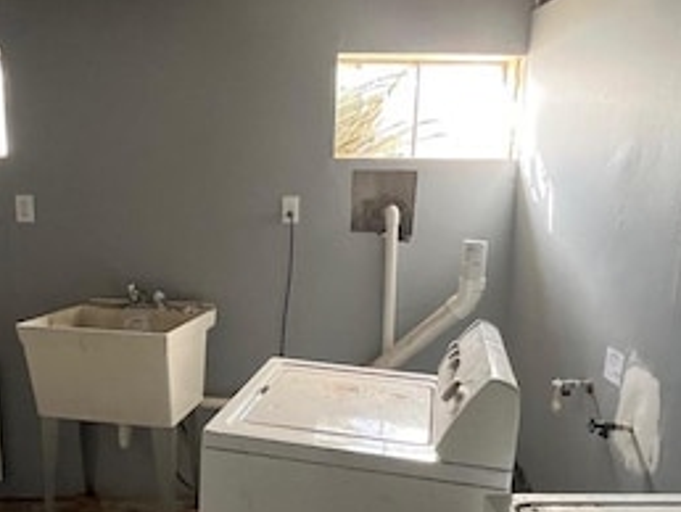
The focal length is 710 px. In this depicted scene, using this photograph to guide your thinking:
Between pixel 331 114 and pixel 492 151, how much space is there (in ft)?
2.27

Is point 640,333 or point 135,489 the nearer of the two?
point 640,333

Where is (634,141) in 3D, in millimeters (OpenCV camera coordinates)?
(811, -300, 2208)

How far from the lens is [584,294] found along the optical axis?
244 centimetres

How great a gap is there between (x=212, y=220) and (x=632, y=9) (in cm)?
159

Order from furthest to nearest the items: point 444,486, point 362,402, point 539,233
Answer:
point 539,233 > point 362,402 > point 444,486

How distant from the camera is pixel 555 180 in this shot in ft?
8.88

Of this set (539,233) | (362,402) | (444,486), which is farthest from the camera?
(539,233)

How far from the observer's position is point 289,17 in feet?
9.60

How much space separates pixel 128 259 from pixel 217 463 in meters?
1.61

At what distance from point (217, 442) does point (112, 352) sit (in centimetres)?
108

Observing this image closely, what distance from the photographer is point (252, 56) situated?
291 centimetres

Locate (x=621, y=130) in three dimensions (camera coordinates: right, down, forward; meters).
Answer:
(0.80, -0.34, 2.29)

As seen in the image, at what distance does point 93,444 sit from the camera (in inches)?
115

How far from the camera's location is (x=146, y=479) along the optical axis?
2958 millimetres

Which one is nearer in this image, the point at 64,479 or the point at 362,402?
the point at 362,402

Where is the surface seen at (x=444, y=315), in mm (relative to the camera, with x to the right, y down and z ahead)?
(382, 249, 2803)

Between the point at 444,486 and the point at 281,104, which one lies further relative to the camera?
the point at 281,104

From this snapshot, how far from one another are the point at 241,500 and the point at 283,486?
101 millimetres

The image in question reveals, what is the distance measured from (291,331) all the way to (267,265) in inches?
11.7

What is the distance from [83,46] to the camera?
2818 mm

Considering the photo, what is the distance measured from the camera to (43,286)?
2.85m

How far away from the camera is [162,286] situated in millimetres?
2914
